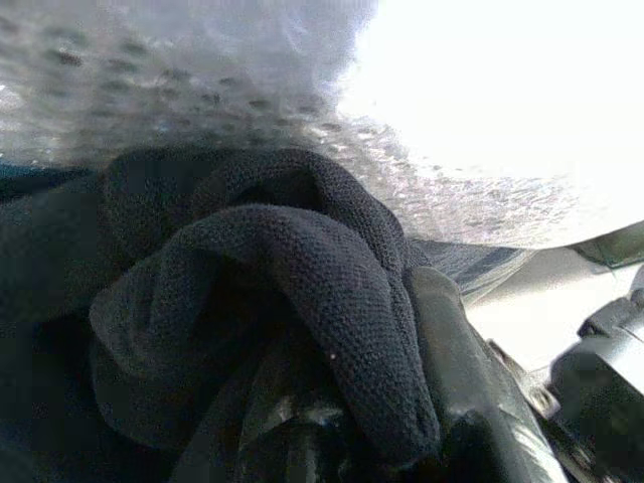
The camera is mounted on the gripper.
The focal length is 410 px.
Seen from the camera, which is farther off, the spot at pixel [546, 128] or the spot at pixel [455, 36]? The spot at pixel [546, 128]
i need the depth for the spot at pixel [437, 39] 6.9 cm
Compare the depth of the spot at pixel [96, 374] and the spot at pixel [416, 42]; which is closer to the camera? The spot at pixel [416, 42]
